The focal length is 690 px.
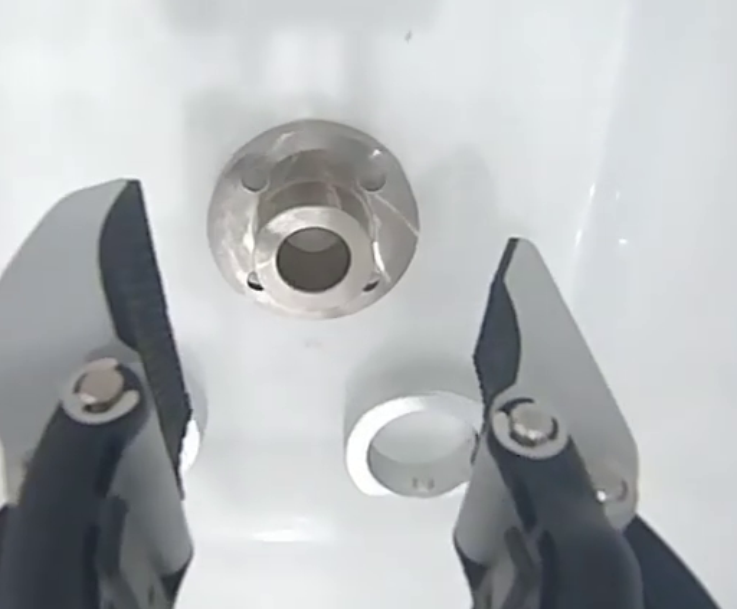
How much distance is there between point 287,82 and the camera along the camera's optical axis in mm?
171

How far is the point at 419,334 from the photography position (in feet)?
0.70

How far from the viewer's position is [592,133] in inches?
7.19

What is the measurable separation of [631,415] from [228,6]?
0.18m

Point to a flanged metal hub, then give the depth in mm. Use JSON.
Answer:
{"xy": [255, 195], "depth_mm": 172}

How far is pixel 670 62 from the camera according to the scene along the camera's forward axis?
6.85 inches

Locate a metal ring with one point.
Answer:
[410,449]

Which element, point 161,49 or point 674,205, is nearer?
point 161,49

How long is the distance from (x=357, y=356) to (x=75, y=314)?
0.400 ft

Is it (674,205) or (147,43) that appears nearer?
(147,43)

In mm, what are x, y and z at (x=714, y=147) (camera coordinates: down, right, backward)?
(-42, 92, -187)

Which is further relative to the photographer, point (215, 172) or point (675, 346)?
point (675, 346)

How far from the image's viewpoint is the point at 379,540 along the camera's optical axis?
26.1 centimetres

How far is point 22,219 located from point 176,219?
0.145 ft

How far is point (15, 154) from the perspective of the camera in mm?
176

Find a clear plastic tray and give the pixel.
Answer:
(716, 62)

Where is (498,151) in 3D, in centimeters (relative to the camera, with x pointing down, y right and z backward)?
(-4.1, 3.5, -18.4)

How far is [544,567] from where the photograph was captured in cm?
7.6

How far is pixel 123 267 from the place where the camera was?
0.369ft

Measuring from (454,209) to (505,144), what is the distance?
22 millimetres
